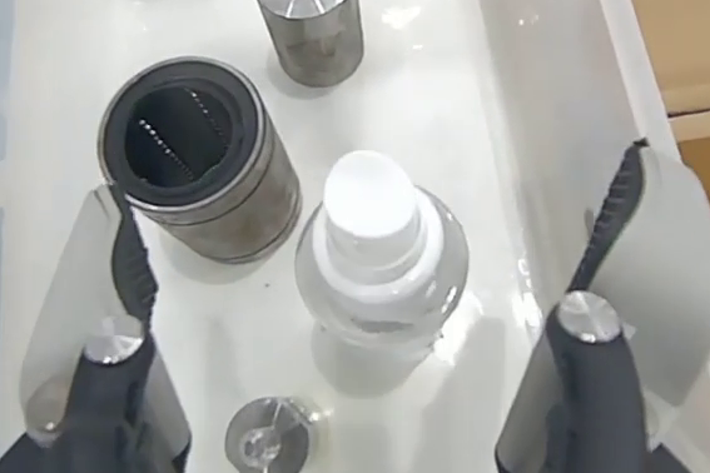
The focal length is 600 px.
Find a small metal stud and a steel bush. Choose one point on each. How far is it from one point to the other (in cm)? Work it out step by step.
Small metal stud: at (268, 443), depth ≈ 16.5 cm
Steel bush: at (308, 6), depth ≈ 21.2 cm
Offset across the image ≈ 13.4 cm
Depth offset = 21.2 − 16.5 = 4.7 cm
Straight-line distance = √(offset across the image² + depth offset²) = √(13.4² + 4.7²) = 14.2 cm
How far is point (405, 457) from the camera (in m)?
0.208
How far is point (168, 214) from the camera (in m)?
0.173
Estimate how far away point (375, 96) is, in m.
0.255
